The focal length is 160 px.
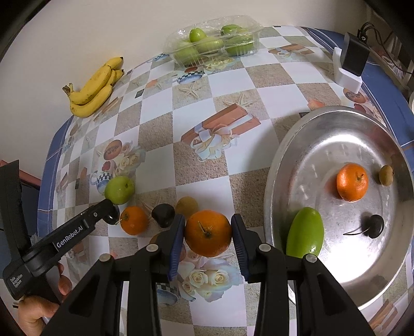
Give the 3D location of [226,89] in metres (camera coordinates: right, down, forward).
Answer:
(0.030, -0.131, 0.209)

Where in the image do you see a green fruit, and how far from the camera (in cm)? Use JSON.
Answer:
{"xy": [305, 232], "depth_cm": 10.9}

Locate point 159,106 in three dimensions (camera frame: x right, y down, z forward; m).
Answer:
(-0.079, -0.120, 0.241)

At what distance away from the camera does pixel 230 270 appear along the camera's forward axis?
0.472 feet

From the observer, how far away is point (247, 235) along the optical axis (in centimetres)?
8.9

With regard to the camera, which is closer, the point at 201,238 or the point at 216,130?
the point at 201,238

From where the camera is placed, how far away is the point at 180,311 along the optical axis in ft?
0.47

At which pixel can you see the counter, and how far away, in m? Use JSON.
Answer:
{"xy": [233, 186], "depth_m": 0.169}

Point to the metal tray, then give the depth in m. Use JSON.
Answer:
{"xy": [280, 181], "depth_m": 0.132}

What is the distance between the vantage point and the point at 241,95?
0.652 feet

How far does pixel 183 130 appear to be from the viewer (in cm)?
21.0

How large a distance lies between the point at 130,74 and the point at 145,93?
0.16 meters

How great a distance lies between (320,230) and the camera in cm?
10.6

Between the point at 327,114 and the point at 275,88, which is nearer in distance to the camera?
the point at 327,114

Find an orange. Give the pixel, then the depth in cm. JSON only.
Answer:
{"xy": [208, 234], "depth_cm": 10.1}

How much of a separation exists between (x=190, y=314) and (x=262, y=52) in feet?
1.41

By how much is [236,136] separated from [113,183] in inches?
6.65

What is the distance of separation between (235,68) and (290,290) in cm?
31.0

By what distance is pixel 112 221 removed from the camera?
19.1 centimetres

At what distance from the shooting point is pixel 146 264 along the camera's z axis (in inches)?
2.44
